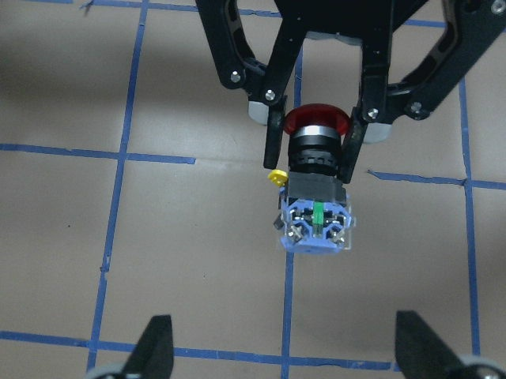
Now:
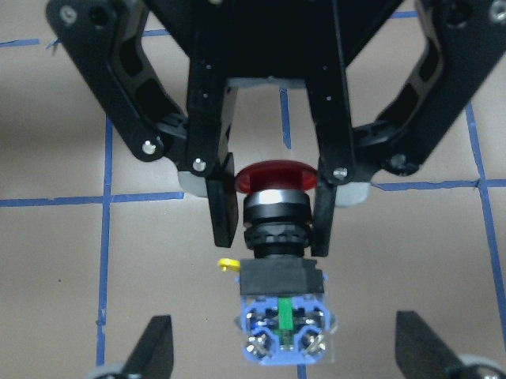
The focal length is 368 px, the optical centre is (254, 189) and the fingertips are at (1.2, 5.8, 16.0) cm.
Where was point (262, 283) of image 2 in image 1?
[304, 189]
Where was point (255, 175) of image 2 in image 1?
[301, 115]
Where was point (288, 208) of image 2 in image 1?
[326, 140]
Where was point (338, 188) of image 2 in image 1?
[368, 126]
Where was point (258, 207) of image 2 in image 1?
[304, 137]
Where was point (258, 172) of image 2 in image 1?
[304, 113]
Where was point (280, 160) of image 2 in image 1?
[323, 104]
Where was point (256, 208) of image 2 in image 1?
[302, 138]
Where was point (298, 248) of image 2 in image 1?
[330, 171]
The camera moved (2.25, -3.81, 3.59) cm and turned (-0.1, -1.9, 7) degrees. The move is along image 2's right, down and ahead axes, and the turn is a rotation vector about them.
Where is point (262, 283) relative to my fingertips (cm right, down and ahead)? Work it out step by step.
Same point in image 1: (304, 189)
Lens distortion: small
Without the rotation = (304, 189) rotated by (0.1, 1.9, -7) degrees = (316, 181)
Parallax in y = 181 - 283 = -102 px
Pixels from centre = 181 - 189 = -8 px
Depth = (focal length * move down - pixels from centre * move ahead) / parallax = (368 * (-3.81) - (-8) * 3.59) / (-102) = (-1402.08 - (-28.72)) / (-102) = -1373.36 / (-102) = 13.5 cm
Right of the camera = (x - centre x) * depth / focal length = (262 - 254) * 13.5 / 368 = 0.3 cm
Down from the camera = (y - centre y) * depth / focal length = (283 - 189) * 13.5 / 368 = 3.4 cm
Offset = (right, down, depth) - fingertips = (0.3, 3.4, 13.5) - (1.2, 5.8, 16.0) = (-0.9, -2.4, -2.5) cm
Between the fingers? no
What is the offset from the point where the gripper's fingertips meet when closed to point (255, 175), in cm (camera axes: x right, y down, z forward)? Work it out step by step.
Same point in image 1: (301, 115)
Lens distortion: small
Without the rotation = (301, 115) rotated by (0.1, 1.9, -7) degrees = (304, 108)
Parallax in y = 108 - 175 = -67 px
Pixels from centre = 108 - 189 = -81 px
Depth = (focal length * move down - pixels from centre * move ahead) / parallax = (368 * (-3.81) - (-81) * 3.59) / (-67) = (-1402.08 - (-290.79)) / (-67) = -1111.29 / (-67) = 16.6 cm
Right of the camera = (x - centre x) * depth / focal length = (255 - 254) * 16.6 / 368 = 0.0 cm
Down from the camera = (y - centre y) * depth / focal length = (175 - 189) * 16.6 / 368 = -0.6 cm
Offset = (right, down, depth) - fingertips = (0.0, -0.6, 16.6) - (1.2, 5.8, 16.0) = (-1.2, -6.4, 0.6) cm
Between the fingers? no
